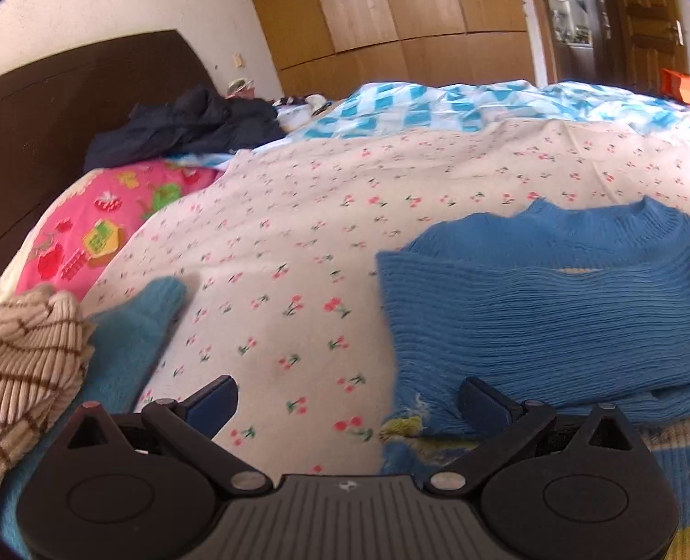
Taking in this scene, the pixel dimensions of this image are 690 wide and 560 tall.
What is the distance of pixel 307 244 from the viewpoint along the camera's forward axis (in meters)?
0.295

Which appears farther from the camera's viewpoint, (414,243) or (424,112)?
(424,112)

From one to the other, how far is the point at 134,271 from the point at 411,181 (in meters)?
0.341

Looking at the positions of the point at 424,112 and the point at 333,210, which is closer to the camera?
the point at 333,210

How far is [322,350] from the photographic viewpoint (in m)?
0.195

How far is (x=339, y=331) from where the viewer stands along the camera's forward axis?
20.5 centimetres

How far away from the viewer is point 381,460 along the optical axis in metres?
0.134

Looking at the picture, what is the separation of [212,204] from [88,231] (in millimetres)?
197

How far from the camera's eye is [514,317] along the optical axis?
0.154 metres

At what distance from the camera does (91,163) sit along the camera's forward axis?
532 mm

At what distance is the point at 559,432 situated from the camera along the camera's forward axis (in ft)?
0.245

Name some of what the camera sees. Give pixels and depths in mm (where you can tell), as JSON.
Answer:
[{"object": "cherry-print bed sheet", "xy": [299, 240], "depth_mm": 303}, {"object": "pink pillow", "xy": [94, 231], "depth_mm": 390}, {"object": "blue checked quilt", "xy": [436, 108]}, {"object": "blue knitted sweater", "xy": [550, 313], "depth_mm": 147}, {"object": "headboard", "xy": [48, 99]}, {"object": "beige striped garment", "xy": [25, 349]}]

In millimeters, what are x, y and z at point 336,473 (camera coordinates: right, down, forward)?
(-4, 84, 132)

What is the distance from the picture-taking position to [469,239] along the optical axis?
0.739 ft

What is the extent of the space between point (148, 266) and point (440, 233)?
32.2cm

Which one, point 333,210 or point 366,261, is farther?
point 333,210

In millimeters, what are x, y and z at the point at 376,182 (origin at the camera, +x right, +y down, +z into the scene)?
(33, -105, 353)

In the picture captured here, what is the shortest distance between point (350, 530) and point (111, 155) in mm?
728
